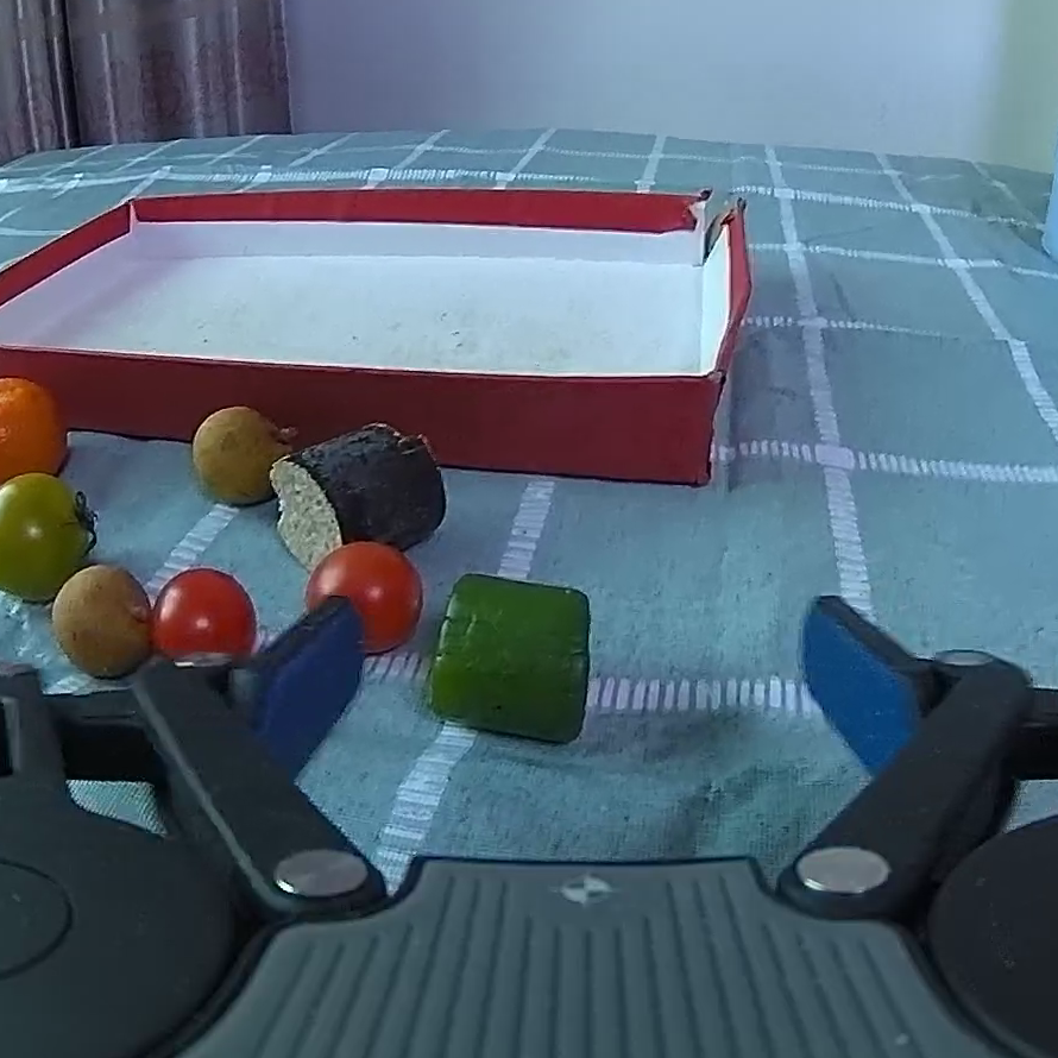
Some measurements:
1. check: width of the green cucumber chunk < 20mm? (yes/no)
No
